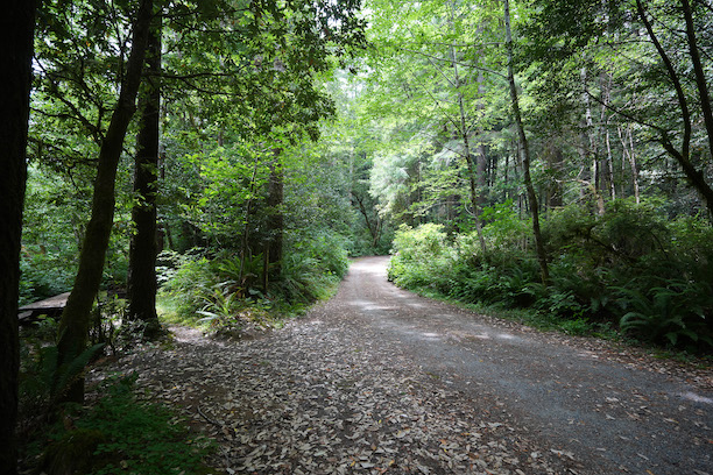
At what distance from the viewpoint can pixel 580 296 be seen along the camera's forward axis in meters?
6.97

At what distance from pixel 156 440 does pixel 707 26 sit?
9.98 meters

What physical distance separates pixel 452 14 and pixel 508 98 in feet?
16.7

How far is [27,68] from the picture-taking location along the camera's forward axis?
1653 mm

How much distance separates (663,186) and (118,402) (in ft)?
70.8

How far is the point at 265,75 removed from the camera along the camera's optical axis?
449 centimetres

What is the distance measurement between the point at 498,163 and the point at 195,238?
28.3 meters

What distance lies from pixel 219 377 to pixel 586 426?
444cm

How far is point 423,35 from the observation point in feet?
30.5

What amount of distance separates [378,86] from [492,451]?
12.4m

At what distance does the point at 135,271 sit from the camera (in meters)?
5.56

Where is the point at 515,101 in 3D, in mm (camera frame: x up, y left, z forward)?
(3492, -4094, 7607)

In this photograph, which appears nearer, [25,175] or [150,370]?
[25,175]

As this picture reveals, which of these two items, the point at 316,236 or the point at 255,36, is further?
the point at 316,236

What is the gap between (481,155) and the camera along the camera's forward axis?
1424cm

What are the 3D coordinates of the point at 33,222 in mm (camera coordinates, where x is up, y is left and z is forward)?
(275, 6084, 5573)

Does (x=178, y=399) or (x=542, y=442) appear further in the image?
(x=178, y=399)

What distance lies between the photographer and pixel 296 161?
27.2 ft

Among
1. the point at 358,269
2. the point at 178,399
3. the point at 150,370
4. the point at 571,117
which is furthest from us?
the point at 358,269

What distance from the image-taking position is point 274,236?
8407 mm

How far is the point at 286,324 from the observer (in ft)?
23.4

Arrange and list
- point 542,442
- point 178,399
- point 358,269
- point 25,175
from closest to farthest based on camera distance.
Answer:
1. point 25,175
2. point 542,442
3. point 178,399
4. point 358,269

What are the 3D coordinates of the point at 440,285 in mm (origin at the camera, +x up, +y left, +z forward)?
(-1863, -3262, 11405)
